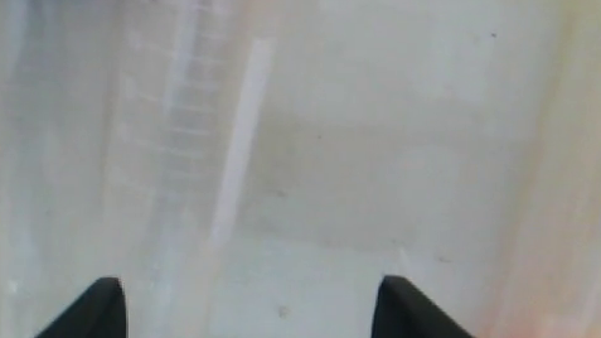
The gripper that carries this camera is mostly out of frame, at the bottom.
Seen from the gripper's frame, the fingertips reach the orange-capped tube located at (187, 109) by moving 14 millimetres left, 34 millimetres up and 32 millimetres forward.
